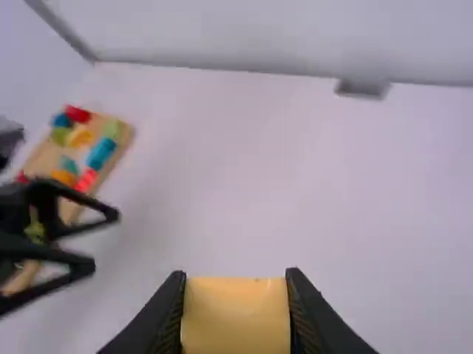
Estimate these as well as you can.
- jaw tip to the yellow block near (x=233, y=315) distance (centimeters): 1
